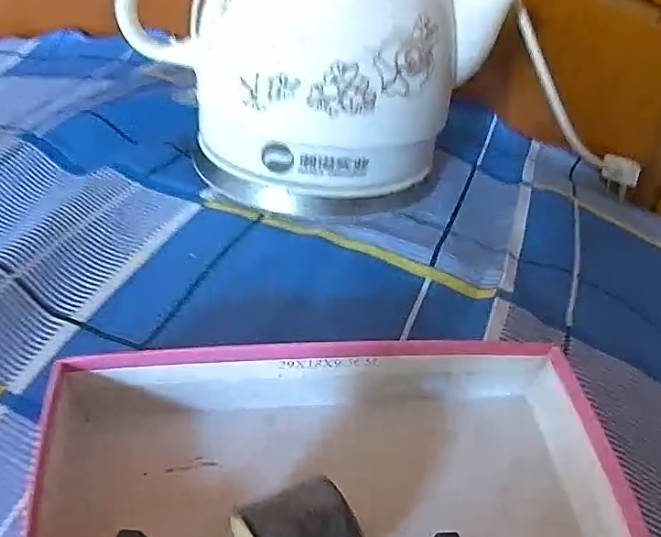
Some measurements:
(1) Guess how far the white kettle located at 323,49 is from the lens. A rough figure will do. Tell me briefly.
Solution: 261 mm from the camera.
(2) Compare the spot at pixel 295,520 with the spot at pixel 547,296: which one is closer to the camera? Tell me briefly.
Solution: Closer: the spot at pixel 295,520
(3) Less than 100 mm between the lens and the spot at pixel 605,309? (yes/no)
Solution: No
(4) which is deeper the spot at pixel 497,193 or the spot at pixel 546,494
Tell me briefly.
Solution: The spot at pixel 497,193 is further.
(5) What's the spatial distance between the spot at pixel 295,520 and the white kettle located at 323,49? A rough figure will do. Tell me briefly.
Solution: roughly 214 mm
(6) Which one is more in the foreground, the spot at pixel 466,88 or the spot at pixel 629,456? Tell me briefly.
Solution: the spot at pixel 629,456
(7) What's the as-the-crow-flies distance from the spot at pixel 497,193 to the spot at pixel 546,494? A rough figure will do. Tell me briefly.
Solution: My estimate is 231 mm.
(8) Between the spot at pixel 466,88 and the spot at pixel 547,296, what's the distance? A rough figure will do. Tell me briefly.
Solution: Just about 240 mm.
